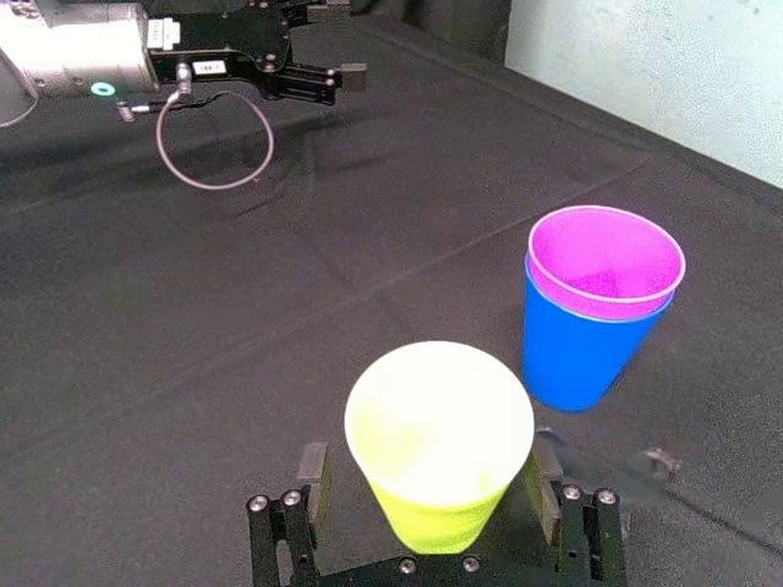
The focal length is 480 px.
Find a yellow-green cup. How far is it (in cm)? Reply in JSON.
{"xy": [438, 415], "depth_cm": 18.5}
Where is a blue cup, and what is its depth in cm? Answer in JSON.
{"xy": [575, 354], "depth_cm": 21.4}
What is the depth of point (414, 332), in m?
0.300
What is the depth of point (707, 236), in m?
0.350
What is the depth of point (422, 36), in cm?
70.0
